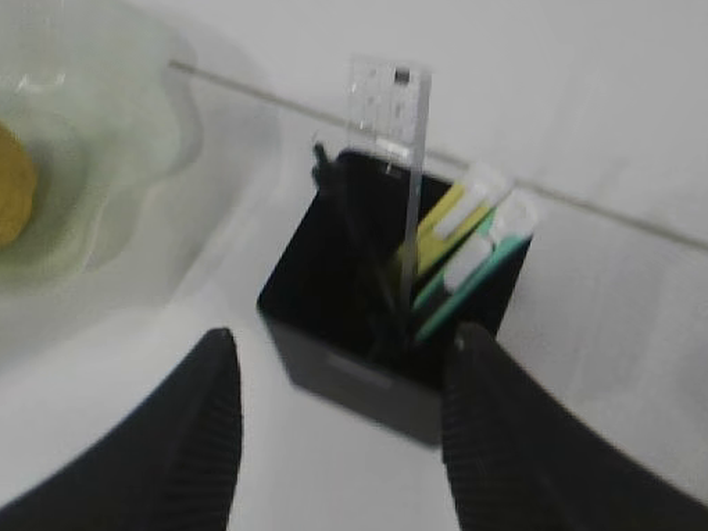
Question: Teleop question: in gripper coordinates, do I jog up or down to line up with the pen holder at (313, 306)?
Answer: down

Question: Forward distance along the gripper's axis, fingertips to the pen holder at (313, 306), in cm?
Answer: 12 centimetres

